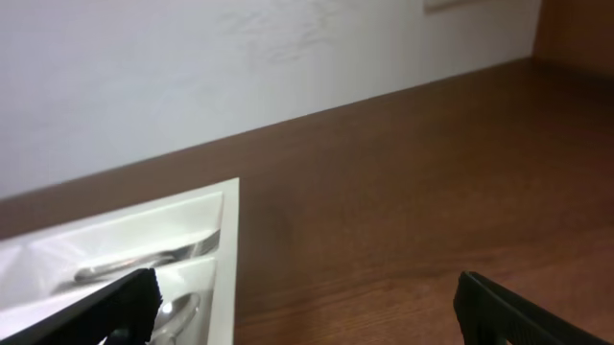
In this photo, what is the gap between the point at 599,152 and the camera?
0.354 m

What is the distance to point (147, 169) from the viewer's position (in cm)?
56.9

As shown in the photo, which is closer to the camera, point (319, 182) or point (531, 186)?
point (531, 186)

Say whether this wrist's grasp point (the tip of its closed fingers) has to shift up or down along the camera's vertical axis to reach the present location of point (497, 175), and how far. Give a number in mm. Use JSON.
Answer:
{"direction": "up", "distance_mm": 30}

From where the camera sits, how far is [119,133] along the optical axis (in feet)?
1.911

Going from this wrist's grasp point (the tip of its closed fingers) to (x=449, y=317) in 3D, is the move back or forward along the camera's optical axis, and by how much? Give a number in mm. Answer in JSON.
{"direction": "forward", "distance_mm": 144}

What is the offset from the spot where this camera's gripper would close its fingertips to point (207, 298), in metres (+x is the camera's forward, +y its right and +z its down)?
(0.183, -0.086, 0.079)

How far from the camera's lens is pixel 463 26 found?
57.8 cm

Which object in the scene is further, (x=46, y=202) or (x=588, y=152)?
(x=46, y=202)

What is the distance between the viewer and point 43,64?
51.0 centimetres

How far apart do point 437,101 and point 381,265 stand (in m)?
0.372

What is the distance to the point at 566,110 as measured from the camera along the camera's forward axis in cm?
43.9

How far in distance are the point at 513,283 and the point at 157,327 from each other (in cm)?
29.5

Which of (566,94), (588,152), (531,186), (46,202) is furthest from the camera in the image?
(46,202)

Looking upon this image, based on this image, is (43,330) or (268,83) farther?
(268,83)

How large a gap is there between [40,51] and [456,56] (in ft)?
2.406

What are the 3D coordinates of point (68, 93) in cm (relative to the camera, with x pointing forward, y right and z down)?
(53.7, -41.0, -13.6)

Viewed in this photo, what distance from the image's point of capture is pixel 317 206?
38.2cm

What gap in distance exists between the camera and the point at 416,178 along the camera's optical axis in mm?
385

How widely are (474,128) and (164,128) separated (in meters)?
0.533

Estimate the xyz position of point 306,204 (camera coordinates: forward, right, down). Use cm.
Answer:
(39.0, 0.3, 4.2)

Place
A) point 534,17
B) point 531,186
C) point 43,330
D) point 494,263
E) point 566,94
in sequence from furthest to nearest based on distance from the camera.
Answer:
point 534,17 > point 566,94 > point 531,186 > point 494,263 > point 43,330

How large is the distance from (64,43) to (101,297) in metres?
0.597

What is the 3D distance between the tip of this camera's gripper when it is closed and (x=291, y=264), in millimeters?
230

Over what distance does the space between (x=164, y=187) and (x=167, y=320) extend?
281 millimetres

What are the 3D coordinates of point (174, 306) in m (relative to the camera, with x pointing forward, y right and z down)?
(0.273, -0.115, 0.119)

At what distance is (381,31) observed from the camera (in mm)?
563
